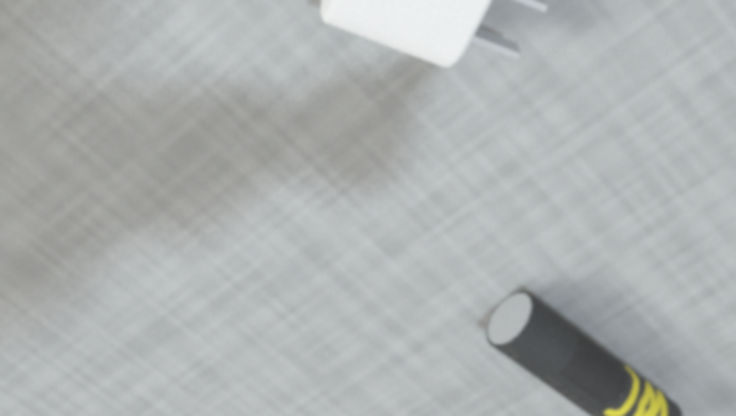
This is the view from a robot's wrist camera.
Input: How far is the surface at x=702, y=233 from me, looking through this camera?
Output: 28.6 cm or so.
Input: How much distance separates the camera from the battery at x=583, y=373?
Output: Depth: 29.0 cm.
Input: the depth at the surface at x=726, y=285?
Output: Around 29.6 cm.
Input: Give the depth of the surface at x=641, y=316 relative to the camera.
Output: The depth is 30.2 cm.
